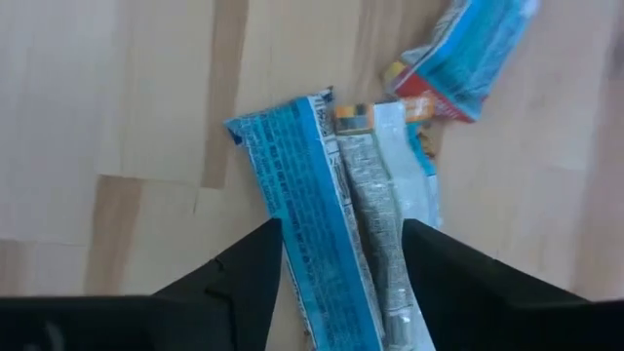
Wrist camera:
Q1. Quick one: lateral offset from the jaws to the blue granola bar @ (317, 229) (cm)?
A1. 1 cm to the left

